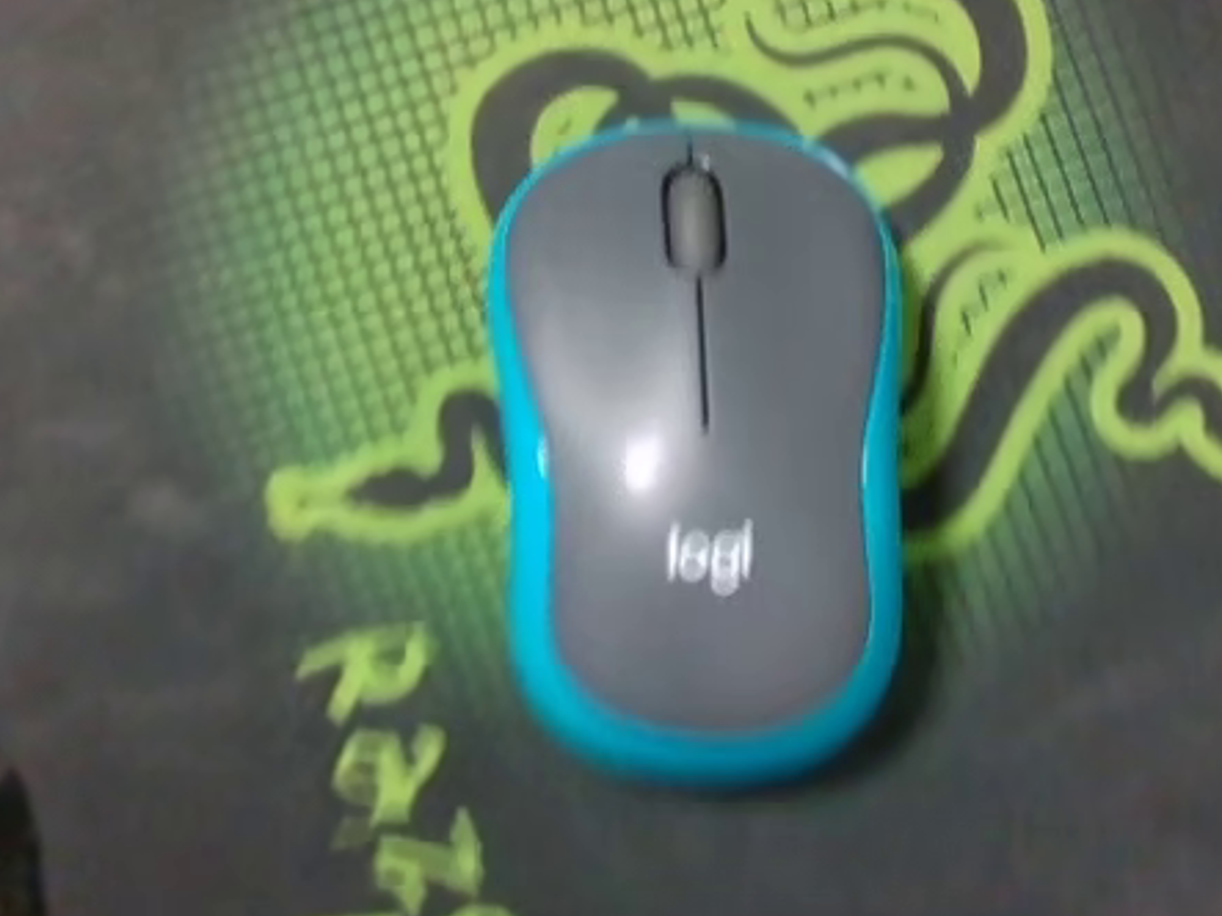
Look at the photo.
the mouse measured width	0.053 metres
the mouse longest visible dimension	0.093 metres
